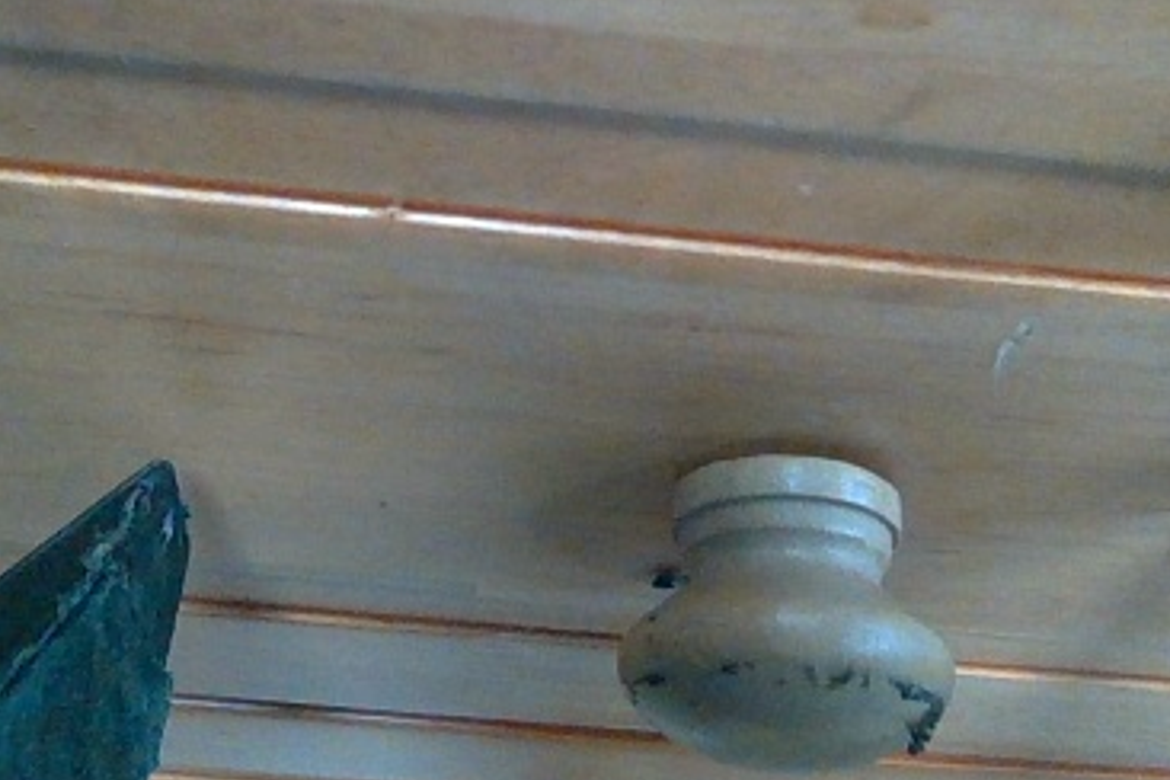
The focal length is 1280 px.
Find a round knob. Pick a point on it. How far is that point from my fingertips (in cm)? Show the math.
Where the fingertips would meet: pixel (687, 494), depth: about 10.0 cm
Round knob: pixel (787, 663), depth: about 8.7 cm
Ahead = object depth - fingertip depth = 8.7 - 10.0 = -1.3 cm
Right of the fingertips: about 0.6 cm
Down from the fingertips: about 0.9 cm
Straight-line distance = sqrt(ahead^2 + right^2 + down^2) = sqrt((-1.3)^2 + 0.6^2 + 0.9^2) = 1.7 cm
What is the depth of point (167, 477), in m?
0.10
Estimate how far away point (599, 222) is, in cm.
7.8
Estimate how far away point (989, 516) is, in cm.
10.6
